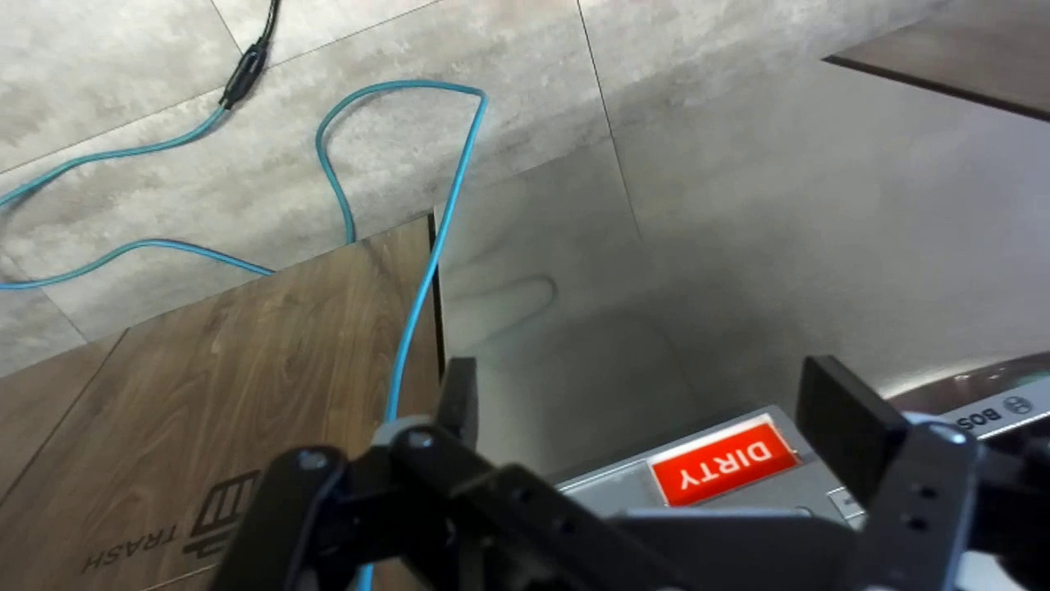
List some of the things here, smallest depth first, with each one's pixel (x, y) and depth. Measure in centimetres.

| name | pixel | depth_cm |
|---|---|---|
| red sign | [746, 452] | 35.8 |
| brown wooden cabinet | [130, 460] | 60.9 |

